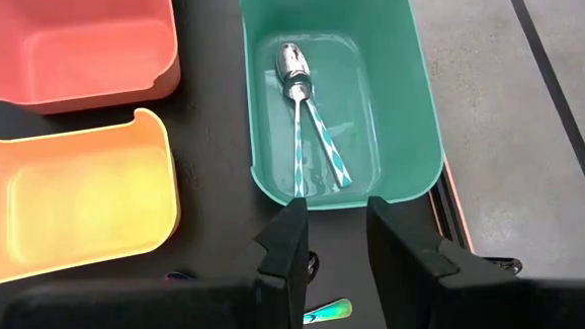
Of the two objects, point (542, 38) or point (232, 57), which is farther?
point (542, 38)

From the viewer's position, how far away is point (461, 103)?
1.414 meters

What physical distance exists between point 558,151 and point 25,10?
5.945ft

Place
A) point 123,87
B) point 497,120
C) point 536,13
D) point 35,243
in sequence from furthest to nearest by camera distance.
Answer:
1. point 536,13
2. point 497,120
3. point 123,87
4. point 35,243

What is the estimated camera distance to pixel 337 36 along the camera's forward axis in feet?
1.551

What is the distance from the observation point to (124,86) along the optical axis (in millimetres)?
420

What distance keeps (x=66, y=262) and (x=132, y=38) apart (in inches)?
11.19

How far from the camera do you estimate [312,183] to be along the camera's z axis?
0.415 metres

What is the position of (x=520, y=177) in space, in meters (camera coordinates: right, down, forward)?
(0.966, 0.056, 1.362)

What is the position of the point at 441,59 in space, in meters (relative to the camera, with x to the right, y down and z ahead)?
(0.672, -0.473, 1.461)

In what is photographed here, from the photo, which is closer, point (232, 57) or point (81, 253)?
point (81, 253)

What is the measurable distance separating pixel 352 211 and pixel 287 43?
24.0 centimetres

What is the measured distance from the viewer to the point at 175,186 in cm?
33.2

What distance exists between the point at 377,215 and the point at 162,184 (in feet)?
1.156

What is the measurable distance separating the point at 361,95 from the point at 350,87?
0.062ft

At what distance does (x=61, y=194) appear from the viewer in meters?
0.378

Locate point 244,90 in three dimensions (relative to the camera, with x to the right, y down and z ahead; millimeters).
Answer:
(-64, -98, 442)

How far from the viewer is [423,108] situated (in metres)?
0.342

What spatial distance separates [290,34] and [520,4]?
173.0 cm

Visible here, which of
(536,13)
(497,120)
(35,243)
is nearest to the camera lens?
(35,243)

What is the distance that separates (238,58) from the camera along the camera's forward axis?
17.85 inches

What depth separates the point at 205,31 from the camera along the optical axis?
458 millimetres

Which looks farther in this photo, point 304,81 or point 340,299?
point 304,81
